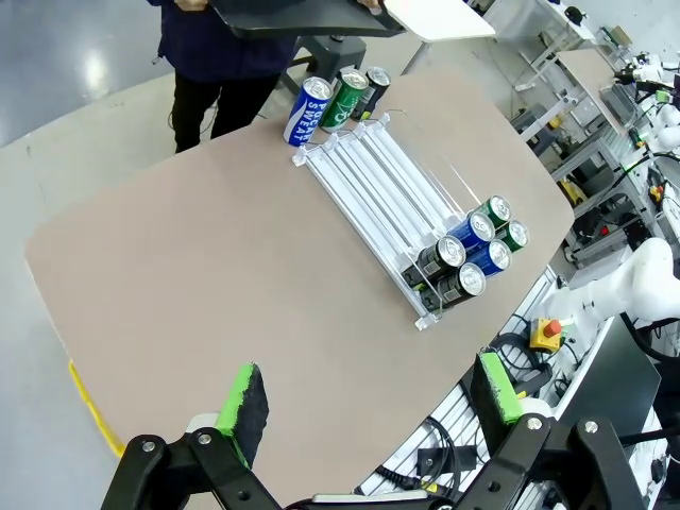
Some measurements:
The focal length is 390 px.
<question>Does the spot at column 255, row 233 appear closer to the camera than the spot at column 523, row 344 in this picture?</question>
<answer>Yes.</answer>
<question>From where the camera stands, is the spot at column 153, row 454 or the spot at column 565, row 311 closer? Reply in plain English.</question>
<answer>The closer one is the spot at column 153, row 454.</answer>
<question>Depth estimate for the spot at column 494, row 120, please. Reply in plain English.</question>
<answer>The spot at column 494, row 120 sits about 99.1 centimeters away.</answer>
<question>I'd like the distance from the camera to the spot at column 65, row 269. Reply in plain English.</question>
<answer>Depth: 46.2 centimeters.</answer>
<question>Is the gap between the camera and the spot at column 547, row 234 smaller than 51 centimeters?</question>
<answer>No.</answer>
